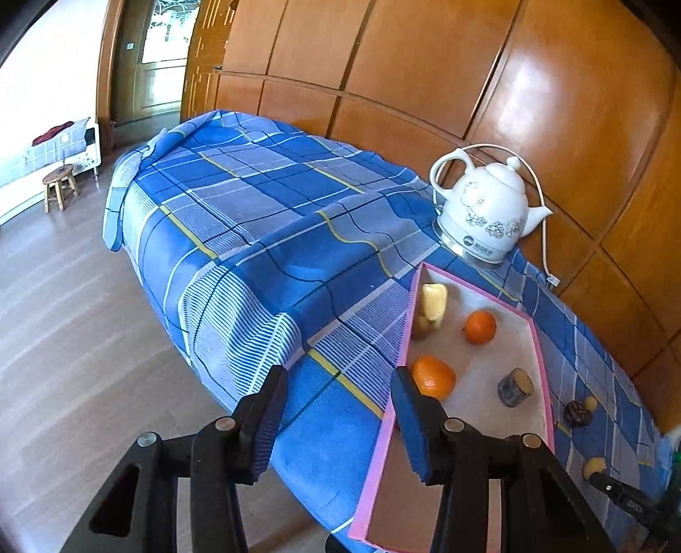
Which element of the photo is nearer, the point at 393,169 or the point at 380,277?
the point at 380,277

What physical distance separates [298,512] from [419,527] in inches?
21.61

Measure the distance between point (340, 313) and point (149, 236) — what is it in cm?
28.1

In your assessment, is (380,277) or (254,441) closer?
(254,441)

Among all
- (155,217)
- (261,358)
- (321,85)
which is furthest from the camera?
(321,85)

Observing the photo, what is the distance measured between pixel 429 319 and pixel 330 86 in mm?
744

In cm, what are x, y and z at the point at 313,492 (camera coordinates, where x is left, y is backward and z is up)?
(2.1, -15.6, -16.1)

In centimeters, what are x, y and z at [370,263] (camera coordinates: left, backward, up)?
(-3.5, -31.8, 1.5)

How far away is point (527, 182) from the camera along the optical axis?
472 millimetres

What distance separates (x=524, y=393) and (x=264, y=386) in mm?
256

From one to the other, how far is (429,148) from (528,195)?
0.859 ft

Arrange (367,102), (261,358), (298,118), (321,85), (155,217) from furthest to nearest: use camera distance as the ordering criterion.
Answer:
(298,118) → (321,85) → (367,102) → (155,217) → (261,358)

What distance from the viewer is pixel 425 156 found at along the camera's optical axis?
2.003 ft

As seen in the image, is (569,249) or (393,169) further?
(393,169)

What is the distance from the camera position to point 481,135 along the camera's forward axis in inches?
19.61

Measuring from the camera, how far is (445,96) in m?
0.504

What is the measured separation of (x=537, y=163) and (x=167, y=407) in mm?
1071

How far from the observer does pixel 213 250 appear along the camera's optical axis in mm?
283

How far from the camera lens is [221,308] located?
0.238 meters

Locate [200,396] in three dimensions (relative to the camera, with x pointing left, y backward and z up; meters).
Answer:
(0.380, -0.610, -0.317)

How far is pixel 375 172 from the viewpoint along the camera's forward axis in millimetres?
615

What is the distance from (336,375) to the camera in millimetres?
213

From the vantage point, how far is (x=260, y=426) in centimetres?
7.3
